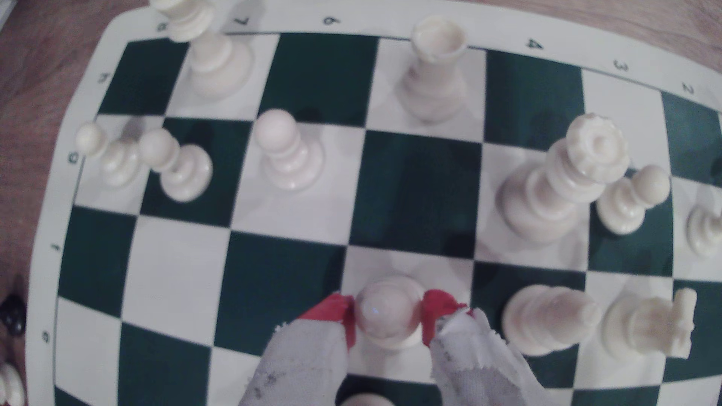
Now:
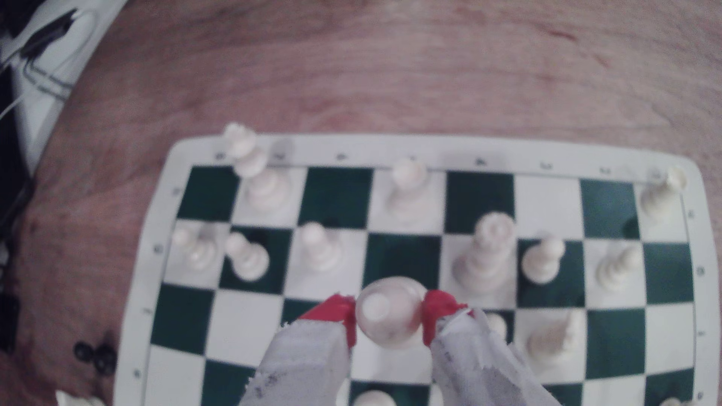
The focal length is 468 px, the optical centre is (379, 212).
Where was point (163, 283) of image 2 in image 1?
[74, 206]
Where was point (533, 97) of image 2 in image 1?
out of view
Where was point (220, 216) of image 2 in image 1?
[153, 108]
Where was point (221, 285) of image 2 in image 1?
[144, 209]
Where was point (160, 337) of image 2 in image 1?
[68, 284]
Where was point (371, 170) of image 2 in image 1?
[375, 39]
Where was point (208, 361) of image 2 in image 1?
[124, 323]
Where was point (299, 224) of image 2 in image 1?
[259, 115]
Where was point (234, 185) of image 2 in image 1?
[179, 65]
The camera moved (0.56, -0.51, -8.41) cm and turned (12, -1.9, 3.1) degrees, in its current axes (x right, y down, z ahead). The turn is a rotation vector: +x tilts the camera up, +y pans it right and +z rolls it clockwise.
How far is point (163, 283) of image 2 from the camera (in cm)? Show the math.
Same point in image 1: (74, 206)
Lens distortion: too large to triangulate
Estimated depth ≈ 22.8 cm
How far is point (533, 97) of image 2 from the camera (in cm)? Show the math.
Same point in image 1: out of view, so can't triangulate
Estimated depth ≈ 26.2 cm
